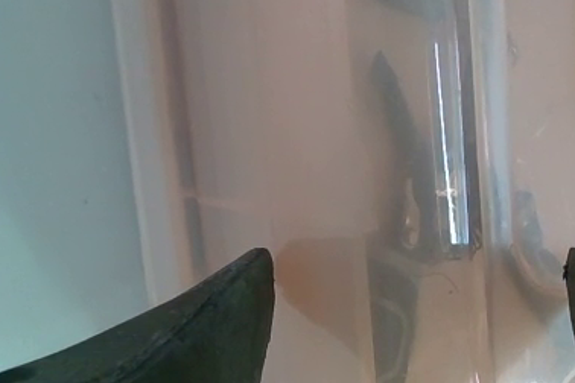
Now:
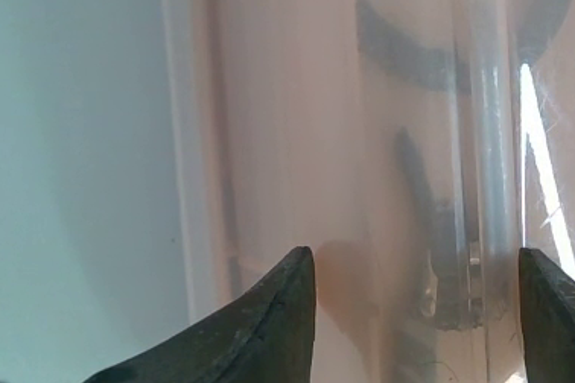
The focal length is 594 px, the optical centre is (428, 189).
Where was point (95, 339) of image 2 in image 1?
[16, 308]
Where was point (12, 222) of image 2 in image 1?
out of view
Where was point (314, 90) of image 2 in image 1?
[268, 9]
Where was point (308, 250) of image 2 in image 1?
moved
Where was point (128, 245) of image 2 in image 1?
[50, 203]
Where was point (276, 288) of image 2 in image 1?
on the gripper
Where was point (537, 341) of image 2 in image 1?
on the gripper
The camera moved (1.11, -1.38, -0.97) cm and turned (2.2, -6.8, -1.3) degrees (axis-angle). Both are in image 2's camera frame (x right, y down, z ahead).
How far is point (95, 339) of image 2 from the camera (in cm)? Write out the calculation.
In image 1: (16, 308)
Lens distortion: too large to triangulate
Estimated depth ≈ 27.9 cm
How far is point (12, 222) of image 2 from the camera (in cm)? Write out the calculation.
In image 1: out of view, so can't triangulate
Estimated depth ≈ 26.0 cm
